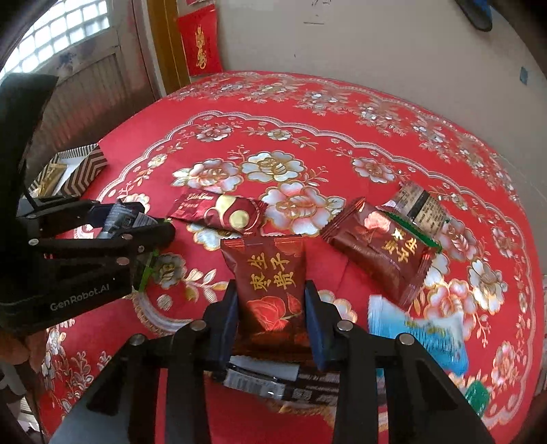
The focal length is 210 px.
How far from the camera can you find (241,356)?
100 mm

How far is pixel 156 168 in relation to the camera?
213mm

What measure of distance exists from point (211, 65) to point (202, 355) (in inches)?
28.91

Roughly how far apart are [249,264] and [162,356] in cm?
6.5

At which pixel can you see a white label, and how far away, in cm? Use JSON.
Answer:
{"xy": [247, 384], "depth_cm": 9.1}

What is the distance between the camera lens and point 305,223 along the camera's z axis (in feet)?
0.528

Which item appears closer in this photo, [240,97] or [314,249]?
[314,249]

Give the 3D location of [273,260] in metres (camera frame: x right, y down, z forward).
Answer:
(0.001, 0.016, 0.115)

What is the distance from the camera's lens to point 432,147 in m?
0.232

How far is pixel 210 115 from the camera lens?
28.7cm

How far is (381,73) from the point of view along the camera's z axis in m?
0.342

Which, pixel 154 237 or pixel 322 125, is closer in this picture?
pixel 154 237

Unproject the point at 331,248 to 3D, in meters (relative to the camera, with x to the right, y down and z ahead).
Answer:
(0.043, 0.013, 0.148)

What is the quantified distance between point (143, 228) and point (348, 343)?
0.132 metres

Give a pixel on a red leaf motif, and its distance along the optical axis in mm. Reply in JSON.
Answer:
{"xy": [294, 304], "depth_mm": 100}

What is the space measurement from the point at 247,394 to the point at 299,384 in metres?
0.034

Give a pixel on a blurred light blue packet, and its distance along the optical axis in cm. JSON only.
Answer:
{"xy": [420, 331], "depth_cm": 8.6}

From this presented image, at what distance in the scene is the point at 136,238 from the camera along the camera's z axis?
0.113 m

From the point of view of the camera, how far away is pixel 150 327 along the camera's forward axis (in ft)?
0.383

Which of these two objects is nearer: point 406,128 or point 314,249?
point 314,249
